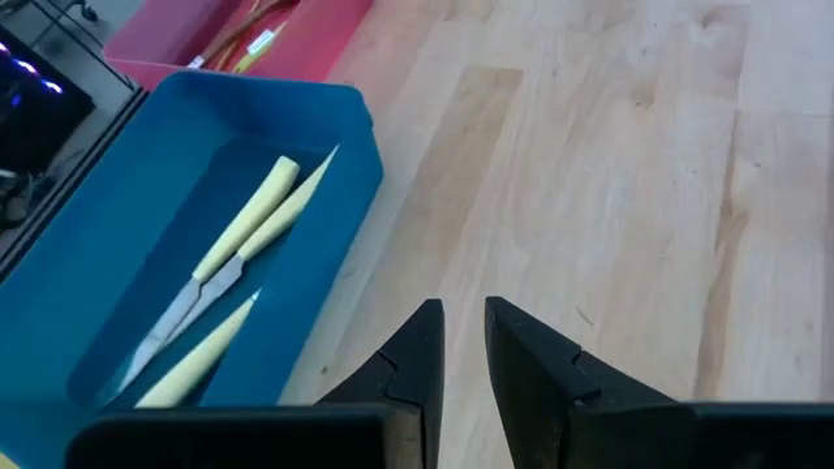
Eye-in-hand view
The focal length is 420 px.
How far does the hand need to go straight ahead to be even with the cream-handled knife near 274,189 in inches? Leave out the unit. 8.2
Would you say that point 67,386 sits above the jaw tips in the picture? no
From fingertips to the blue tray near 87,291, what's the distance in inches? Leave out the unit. 12.8
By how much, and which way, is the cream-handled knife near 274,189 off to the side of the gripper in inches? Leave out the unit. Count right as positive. -4.7
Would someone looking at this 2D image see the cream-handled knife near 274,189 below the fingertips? no
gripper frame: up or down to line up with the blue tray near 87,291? down
